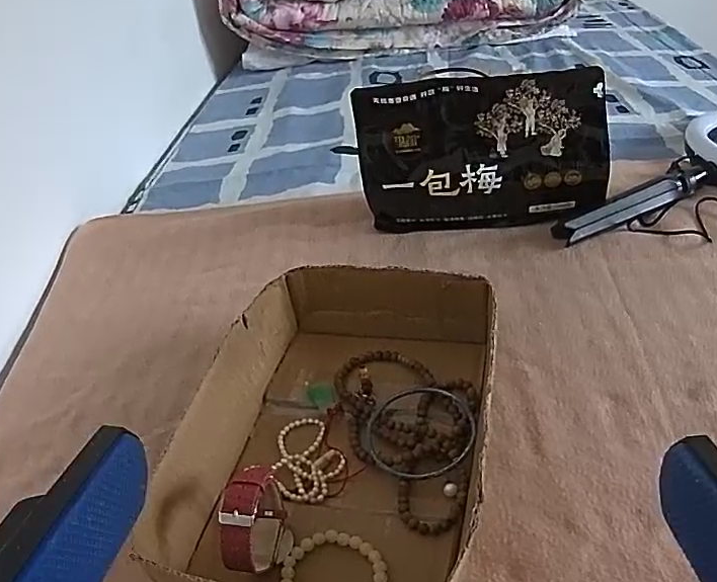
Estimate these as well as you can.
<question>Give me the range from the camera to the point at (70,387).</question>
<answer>roughly 48.9 centimetres</answer>
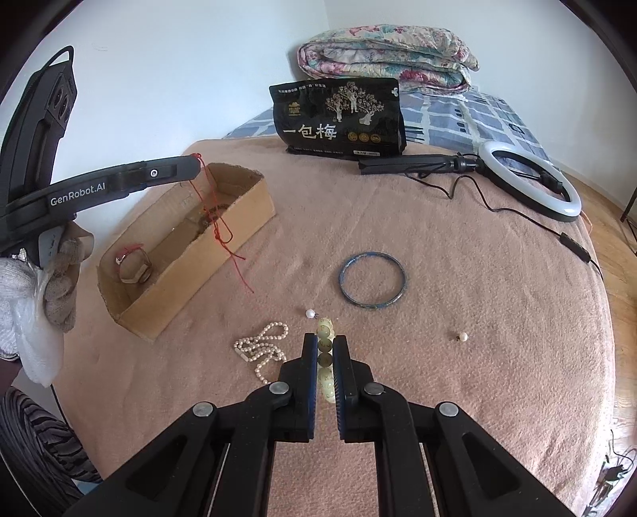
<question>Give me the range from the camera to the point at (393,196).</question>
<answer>roughly 32.8 centimetres</answer>
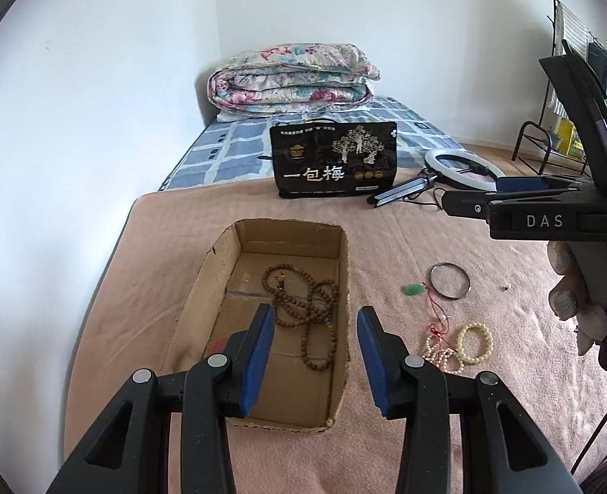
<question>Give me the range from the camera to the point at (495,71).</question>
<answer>roughly 116.3 centimetres</answer>
